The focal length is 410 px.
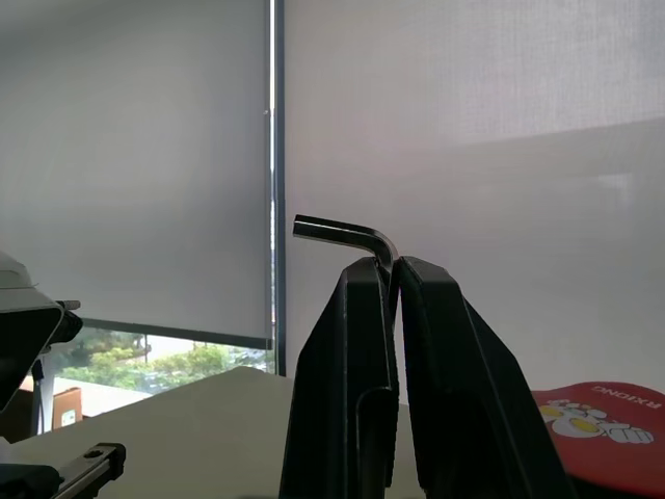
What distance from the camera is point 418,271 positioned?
0.083 m

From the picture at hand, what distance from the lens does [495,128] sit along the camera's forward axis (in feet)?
2.184

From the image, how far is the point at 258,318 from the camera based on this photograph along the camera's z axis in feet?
2.905

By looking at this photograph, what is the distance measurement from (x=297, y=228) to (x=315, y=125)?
74.3 centimetres

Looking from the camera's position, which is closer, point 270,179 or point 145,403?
point 145,403

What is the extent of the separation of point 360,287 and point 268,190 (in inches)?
31.32

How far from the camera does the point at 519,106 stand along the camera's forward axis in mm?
647

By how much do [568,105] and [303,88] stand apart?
472mm

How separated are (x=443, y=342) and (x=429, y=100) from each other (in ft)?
2.363

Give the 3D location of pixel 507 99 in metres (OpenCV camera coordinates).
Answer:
(0.287, -0.238, 0.654)

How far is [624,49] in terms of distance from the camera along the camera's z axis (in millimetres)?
576

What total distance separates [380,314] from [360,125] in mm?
747

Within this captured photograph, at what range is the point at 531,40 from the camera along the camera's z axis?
0.632m

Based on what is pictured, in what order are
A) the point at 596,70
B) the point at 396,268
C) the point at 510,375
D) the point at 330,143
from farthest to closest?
1. the point at 330,143
2. the point at 596,70
3. the point at 396,268
4. the point at 510,375

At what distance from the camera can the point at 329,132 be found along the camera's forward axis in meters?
0.802

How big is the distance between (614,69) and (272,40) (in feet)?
1.980

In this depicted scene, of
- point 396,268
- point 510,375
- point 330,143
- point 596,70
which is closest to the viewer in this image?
point 510,375

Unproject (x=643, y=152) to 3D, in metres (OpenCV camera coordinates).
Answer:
(0.445, -0.135, 0.573)

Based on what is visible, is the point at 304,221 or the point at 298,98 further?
the point at 298,98

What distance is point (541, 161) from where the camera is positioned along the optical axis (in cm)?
63.6

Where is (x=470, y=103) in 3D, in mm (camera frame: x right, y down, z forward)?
(237, -241, 682)

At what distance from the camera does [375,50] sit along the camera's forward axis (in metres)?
0.751

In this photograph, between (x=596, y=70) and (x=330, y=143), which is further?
(x=330, y=143)
